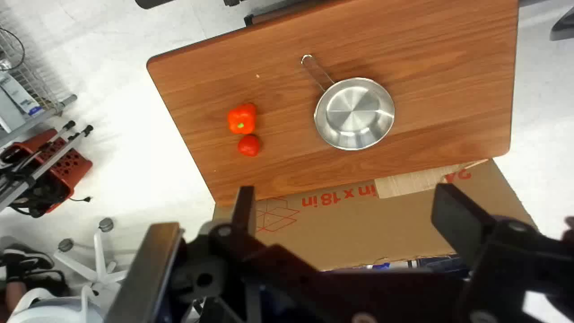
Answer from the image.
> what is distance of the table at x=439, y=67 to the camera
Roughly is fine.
538 millimeters
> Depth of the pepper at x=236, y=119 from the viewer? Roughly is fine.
551 millimeters
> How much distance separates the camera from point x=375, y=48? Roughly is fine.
530 millimeters
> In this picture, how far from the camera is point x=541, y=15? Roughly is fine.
1153 millimeters
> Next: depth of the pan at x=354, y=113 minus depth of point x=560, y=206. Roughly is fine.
-1034 millimeters
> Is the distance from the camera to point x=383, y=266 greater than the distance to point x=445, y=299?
yes
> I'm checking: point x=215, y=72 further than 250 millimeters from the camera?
yes
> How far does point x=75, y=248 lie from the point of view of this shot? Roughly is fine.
2009 millimeters
